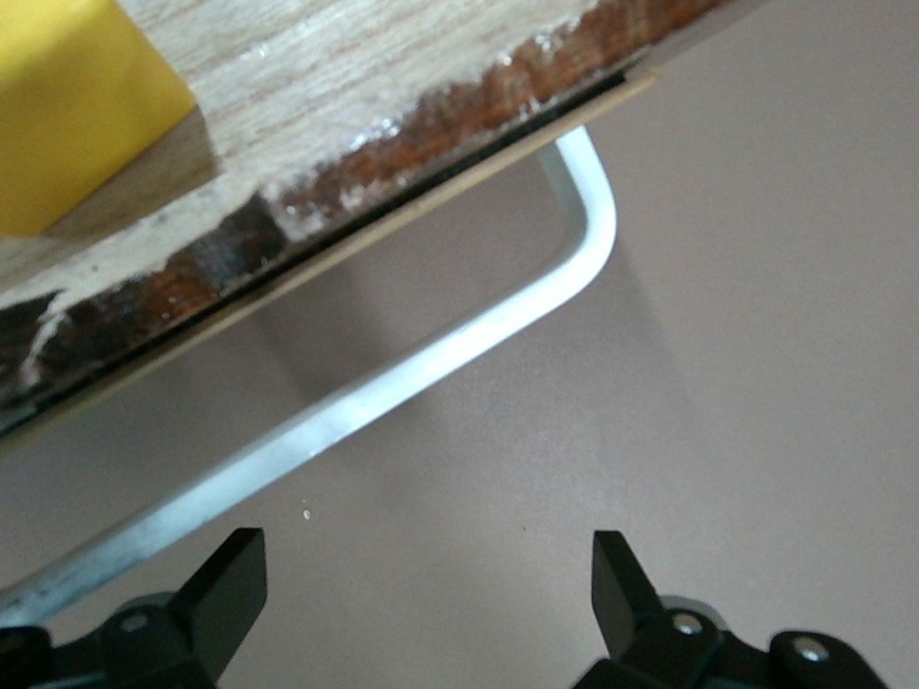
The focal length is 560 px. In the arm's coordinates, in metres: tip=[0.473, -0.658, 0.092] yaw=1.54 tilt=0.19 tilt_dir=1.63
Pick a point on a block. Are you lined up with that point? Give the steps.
Block: pixel (91, 94)
Spot straight below the gripper: (402, 467)
Error right in the image ~ -0.069 m
Error up in the image ~ 0.118 m
Image right, in the arm's axes = (cos(yaw), sin(yaw)) = (cos(1.54), sin(1.54)) = (0.031, 1.000)
Image up, in the arm's axes = (-sin(yaw), cos(yaw)) = (-1.000, 0.031)
Move = error right * image right + error up * image up = -0.069 * (0.031, 1.000) + 0.118 * (-1.000, 0.031) = (-0.120, -0.065) m
Goal = tip + move = (0.473, -0.658) + (-0.120, -0.065) = (0.353, -0.723) m
Distance to move = sqrt((-0.120)**2 + (-0.065)**2) = 0.136 m
Lined up (within 0.02 m)? 0.136 >= 0.02, so no
